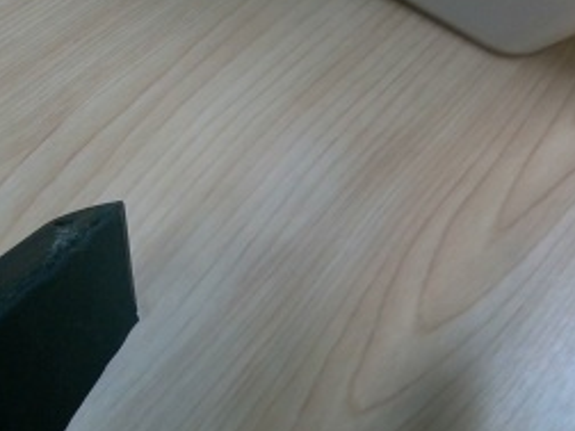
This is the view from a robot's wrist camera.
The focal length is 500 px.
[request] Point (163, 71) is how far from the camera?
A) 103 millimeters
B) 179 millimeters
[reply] B
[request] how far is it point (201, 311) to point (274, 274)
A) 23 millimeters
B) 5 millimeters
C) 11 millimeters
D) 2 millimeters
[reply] A
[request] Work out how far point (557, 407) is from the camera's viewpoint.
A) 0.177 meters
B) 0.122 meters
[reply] B
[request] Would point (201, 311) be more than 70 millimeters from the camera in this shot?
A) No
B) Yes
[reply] B
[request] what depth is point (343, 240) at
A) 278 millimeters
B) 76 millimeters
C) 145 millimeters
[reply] C
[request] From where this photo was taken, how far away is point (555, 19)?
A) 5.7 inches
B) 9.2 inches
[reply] A
